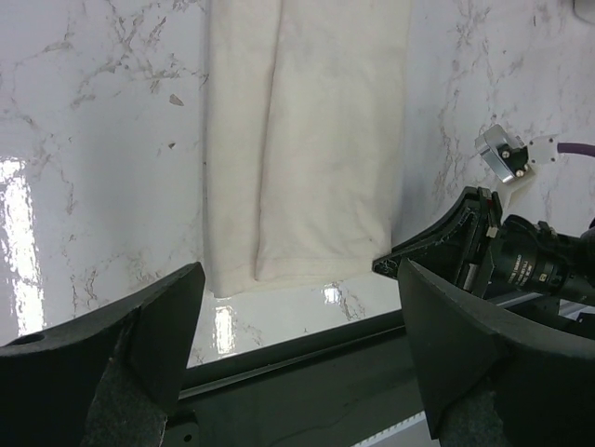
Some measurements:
How far back from point column 42, row 45 is point column 308, row 237 along the optical axis?
12 centimetres.
Checking: how far is point column 150, row 408 from point column 171, row 36?
26 centimetres.
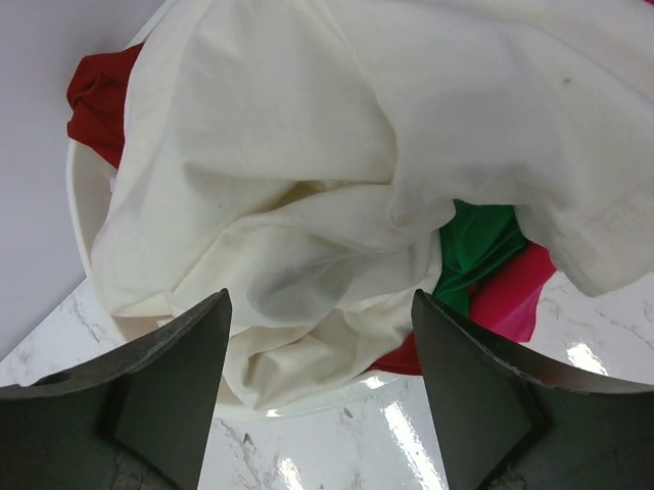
How far back from point column 589, row 239 is point column 75, row 245 along the optical axis?
41 centimetres.
Checking: how far is point column 565, row 348 from point column 301, row 403?
21 centimetres.
